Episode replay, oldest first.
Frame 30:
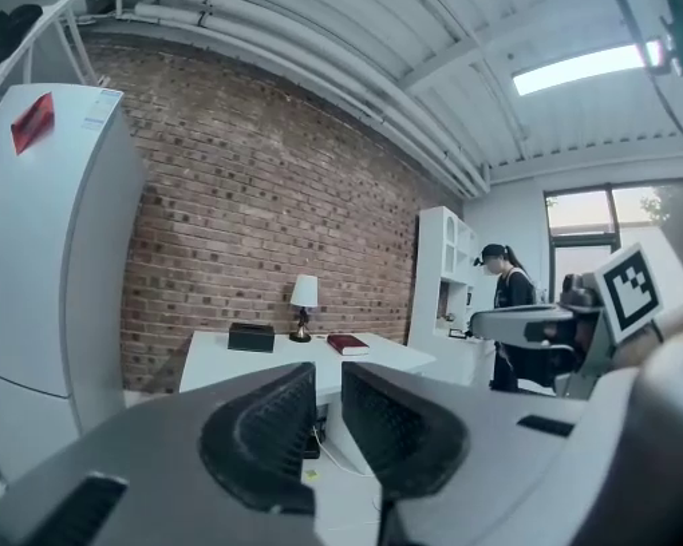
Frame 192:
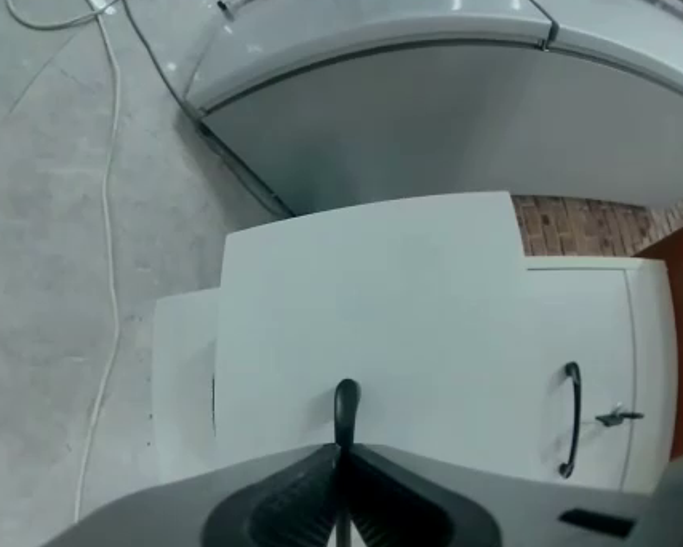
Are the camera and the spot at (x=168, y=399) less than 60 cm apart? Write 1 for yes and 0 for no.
1

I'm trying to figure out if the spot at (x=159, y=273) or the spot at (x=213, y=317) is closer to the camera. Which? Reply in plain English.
The spot at (x=213, y=317) is in front.

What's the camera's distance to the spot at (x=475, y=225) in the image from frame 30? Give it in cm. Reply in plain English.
Around 273.4 cm.

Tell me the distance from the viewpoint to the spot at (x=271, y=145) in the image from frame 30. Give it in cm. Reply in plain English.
Maybe 109.3 cm.

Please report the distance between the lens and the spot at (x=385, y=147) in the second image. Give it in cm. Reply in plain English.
56.4 cm from the camera.

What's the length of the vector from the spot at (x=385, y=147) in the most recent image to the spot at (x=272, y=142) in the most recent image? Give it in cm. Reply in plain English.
It comes to 26.2 cm.

